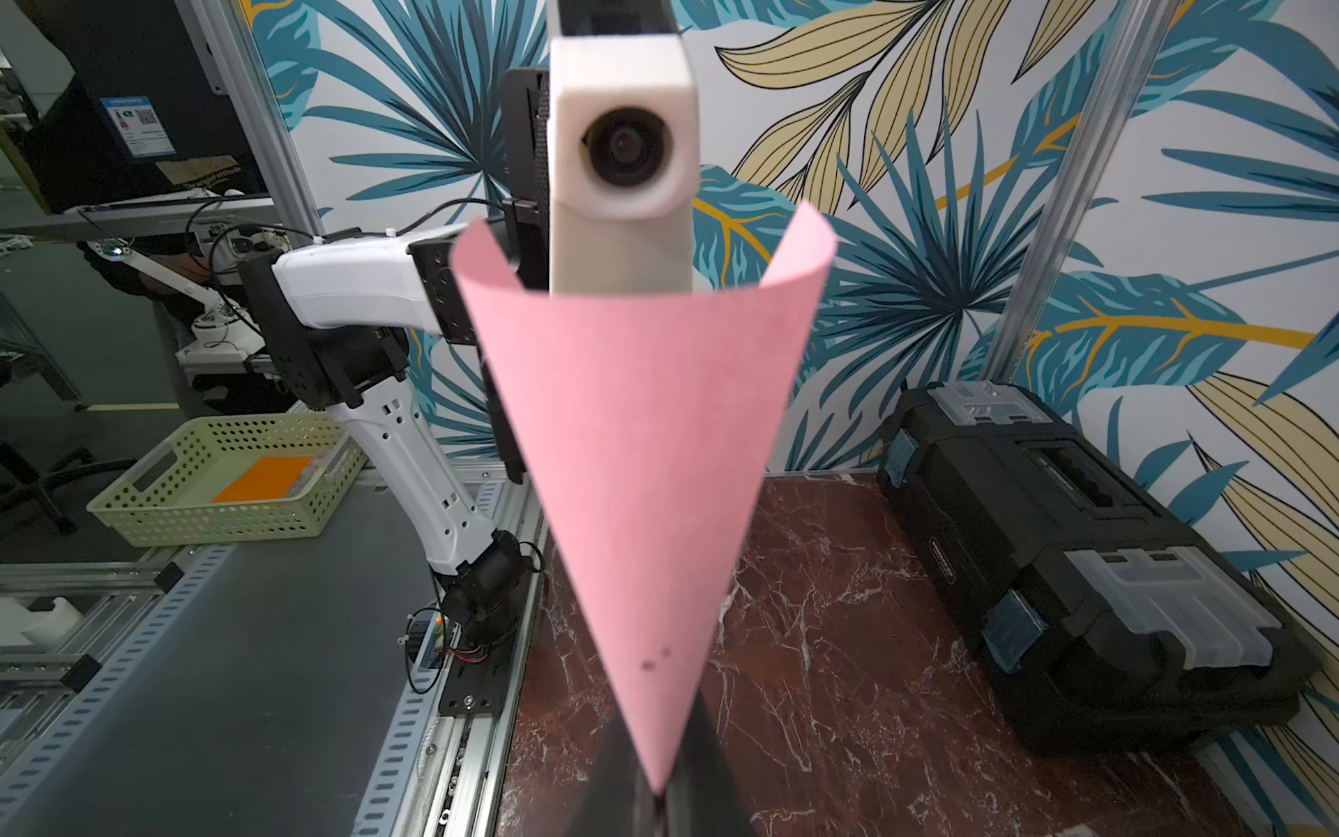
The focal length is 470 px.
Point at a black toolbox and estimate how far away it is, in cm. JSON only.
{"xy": [1132, 649], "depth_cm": 39.1}
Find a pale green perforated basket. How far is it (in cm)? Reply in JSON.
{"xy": [155, 507], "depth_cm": 66.7}
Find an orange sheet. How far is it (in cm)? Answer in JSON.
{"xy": [267, 480], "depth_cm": 81.4}
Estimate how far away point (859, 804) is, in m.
0.46
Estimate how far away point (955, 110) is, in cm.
57.3
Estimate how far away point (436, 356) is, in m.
0.75
